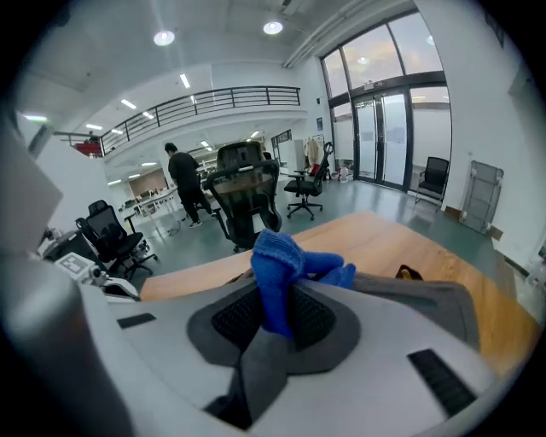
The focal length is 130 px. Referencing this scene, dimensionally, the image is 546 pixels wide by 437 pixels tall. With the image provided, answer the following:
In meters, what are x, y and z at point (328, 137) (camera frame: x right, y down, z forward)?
(1.890, -2.659, 3.926)

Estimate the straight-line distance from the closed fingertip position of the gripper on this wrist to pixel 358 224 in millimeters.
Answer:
491

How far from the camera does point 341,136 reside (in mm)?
3639

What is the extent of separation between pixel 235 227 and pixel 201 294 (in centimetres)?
101.4

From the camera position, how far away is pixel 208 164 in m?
4.688

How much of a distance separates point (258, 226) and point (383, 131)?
3866 mm

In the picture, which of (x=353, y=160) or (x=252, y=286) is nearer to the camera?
(x=252, y=286)

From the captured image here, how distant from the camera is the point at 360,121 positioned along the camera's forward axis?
2.819m

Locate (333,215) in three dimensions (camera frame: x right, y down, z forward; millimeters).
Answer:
(1001, 26, 2061)

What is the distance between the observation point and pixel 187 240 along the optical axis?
2.126 meters

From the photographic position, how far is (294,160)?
16.990ft

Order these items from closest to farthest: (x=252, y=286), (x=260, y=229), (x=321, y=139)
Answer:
(x=252, y=286) < (x=260, y=229) < (x=321, y=139)

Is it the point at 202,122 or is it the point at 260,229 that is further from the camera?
the point at 202,122

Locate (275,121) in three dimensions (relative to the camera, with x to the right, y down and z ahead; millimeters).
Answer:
(50, -3662, 4471)

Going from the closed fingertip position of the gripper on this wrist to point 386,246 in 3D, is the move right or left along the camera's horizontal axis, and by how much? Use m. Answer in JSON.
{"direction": "right", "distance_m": 0.370}

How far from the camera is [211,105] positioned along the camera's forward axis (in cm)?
332.9

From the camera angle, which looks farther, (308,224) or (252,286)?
(308,224)

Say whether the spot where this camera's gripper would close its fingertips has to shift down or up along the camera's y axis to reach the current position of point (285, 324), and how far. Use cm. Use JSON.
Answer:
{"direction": "down", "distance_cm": 3.8}

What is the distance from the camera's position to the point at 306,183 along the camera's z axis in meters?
2.012

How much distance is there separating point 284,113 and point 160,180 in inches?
216.65

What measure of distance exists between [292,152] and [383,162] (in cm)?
349.1

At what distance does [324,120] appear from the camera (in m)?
3.678

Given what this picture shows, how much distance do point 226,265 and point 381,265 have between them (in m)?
0.466

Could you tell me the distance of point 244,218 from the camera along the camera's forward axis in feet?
3.379

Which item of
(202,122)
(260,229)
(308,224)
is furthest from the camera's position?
(202,122)

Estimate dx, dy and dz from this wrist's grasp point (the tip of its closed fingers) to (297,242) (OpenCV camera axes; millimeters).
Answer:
(89, 47, 331)

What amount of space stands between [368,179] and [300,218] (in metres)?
2.858
